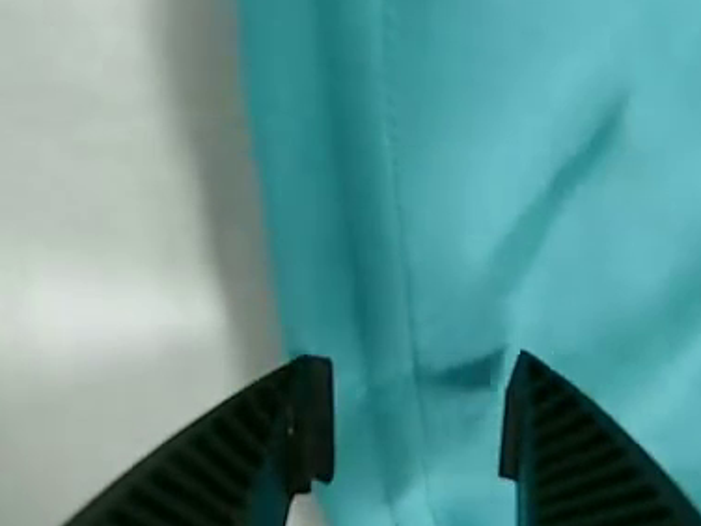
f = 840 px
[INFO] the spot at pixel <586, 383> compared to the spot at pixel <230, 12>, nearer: The spot at pixel <230, 12>
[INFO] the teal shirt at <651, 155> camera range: 4.9 in
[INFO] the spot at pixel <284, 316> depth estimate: 5.4 in
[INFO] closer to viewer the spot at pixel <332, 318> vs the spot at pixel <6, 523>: The spot at pixel <332, 318>
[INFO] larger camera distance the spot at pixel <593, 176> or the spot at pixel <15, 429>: The spot at pixel <15, 429>
